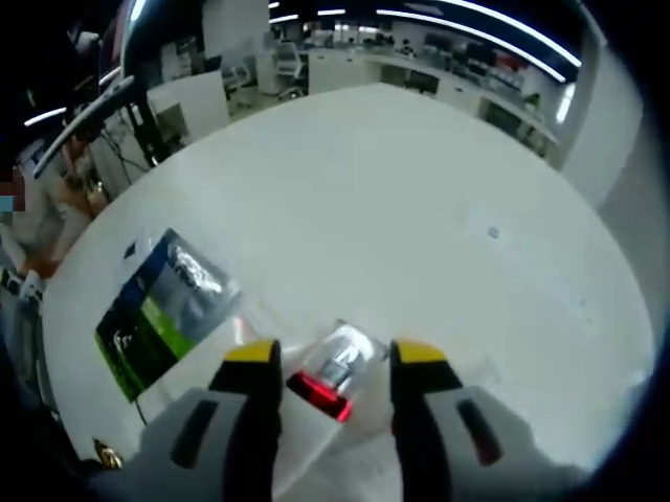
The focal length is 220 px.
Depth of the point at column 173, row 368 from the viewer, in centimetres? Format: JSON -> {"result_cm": 10.2}
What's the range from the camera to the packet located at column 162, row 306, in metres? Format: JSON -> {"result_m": 0.143}
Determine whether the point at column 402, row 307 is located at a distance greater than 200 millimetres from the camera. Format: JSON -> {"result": false}
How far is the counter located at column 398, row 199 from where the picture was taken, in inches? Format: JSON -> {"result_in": 9.1}
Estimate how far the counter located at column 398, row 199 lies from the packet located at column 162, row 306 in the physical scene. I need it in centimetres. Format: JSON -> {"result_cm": 26.0}
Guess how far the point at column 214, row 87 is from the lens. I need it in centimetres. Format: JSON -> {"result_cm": 122.6}
